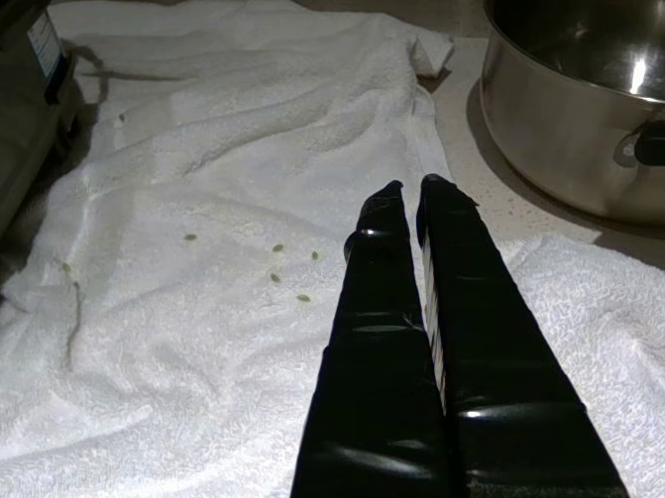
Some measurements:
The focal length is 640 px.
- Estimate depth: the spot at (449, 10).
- 63.6 centimetres.
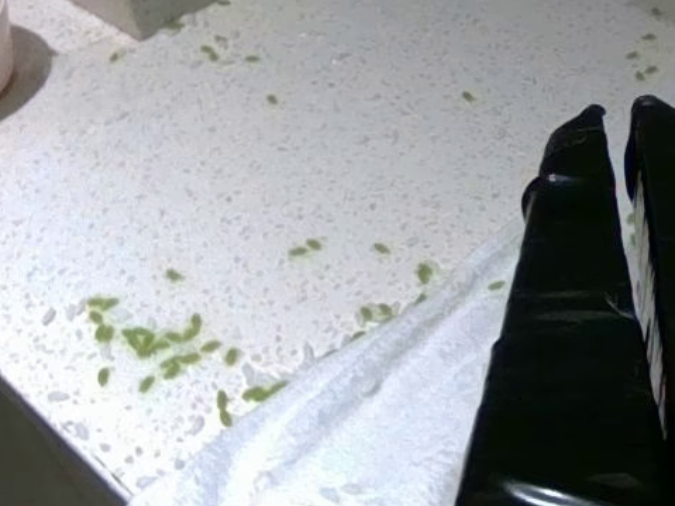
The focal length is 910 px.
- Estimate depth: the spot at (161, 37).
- 57.9 centimetres.
